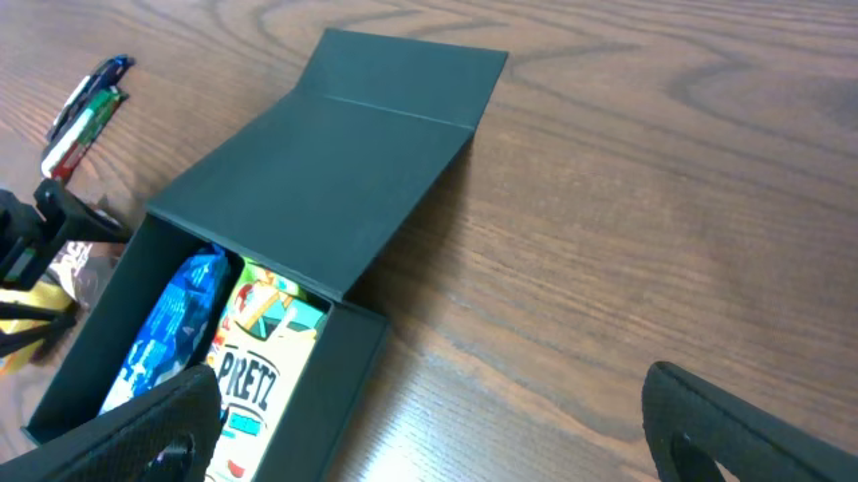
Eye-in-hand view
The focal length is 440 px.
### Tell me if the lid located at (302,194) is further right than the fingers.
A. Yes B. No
B.

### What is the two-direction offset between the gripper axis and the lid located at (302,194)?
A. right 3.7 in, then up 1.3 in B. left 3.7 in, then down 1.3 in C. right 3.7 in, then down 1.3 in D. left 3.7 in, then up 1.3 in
B.

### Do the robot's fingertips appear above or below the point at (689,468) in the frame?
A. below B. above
B.

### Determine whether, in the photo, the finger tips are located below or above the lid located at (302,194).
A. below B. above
A.

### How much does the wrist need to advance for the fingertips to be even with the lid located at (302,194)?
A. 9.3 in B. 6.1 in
A.

